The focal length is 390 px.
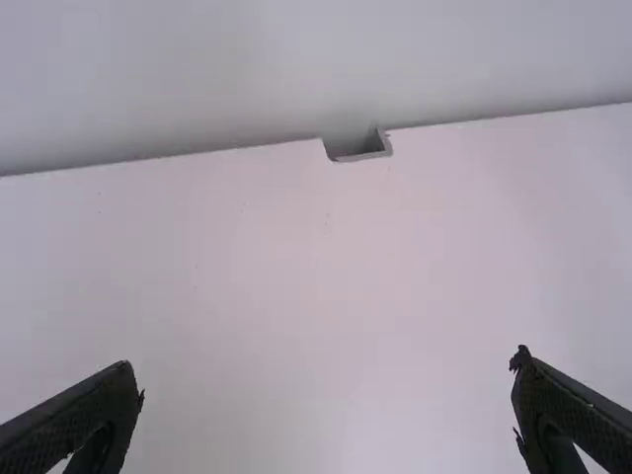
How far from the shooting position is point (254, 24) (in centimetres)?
28.2

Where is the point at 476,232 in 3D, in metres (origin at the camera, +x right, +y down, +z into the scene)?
(0.139, -0.008, 0.352)

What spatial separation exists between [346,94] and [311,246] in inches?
6.08

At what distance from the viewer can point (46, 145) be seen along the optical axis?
32.2 centimetres

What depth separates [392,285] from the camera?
314 mm

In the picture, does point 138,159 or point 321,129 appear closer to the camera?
point 138,159

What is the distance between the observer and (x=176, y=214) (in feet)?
1.026

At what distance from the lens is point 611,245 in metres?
0.370

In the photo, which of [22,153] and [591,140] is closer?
[22,153]

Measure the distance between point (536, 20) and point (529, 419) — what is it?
0.384 metres

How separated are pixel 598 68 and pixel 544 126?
8.8 cm

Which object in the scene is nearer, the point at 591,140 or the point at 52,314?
the point at 52,314

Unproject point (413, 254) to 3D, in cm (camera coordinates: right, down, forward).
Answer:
(7.6, 1.2, 33.0)

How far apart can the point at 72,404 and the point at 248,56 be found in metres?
0.292

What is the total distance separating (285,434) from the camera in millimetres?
252

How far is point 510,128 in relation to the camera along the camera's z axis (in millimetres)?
425

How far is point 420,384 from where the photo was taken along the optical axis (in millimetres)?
281
